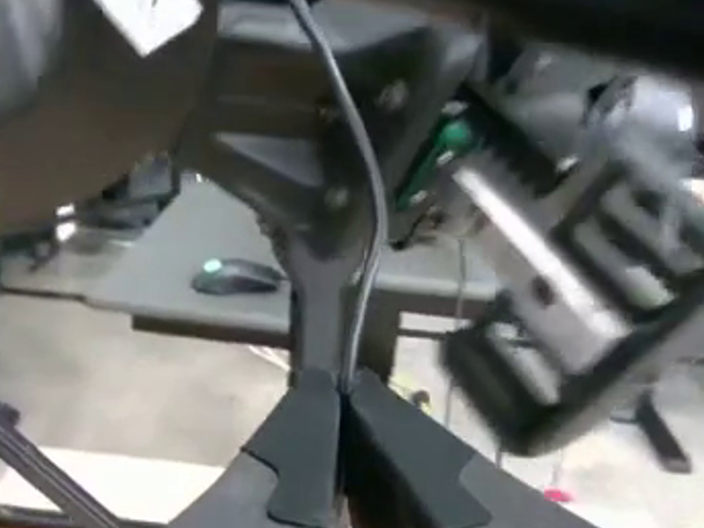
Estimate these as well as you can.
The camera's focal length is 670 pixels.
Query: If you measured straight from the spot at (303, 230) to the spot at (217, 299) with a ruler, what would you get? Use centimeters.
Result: 79.0 centimeters
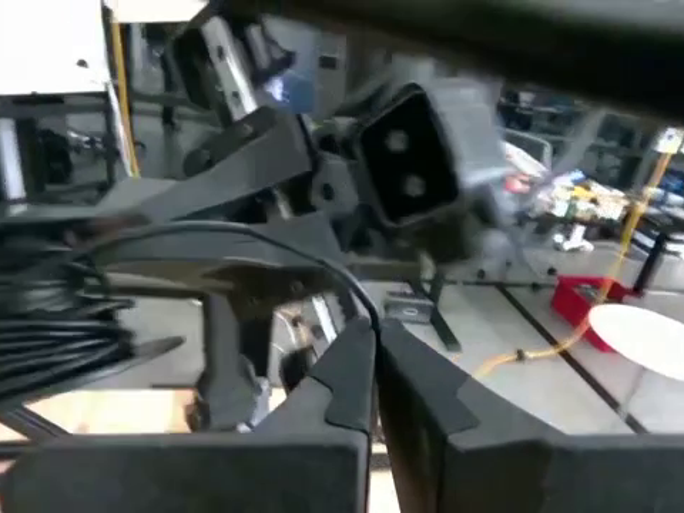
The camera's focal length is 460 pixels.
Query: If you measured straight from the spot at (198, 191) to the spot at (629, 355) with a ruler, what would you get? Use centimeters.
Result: 157.8 centimeters
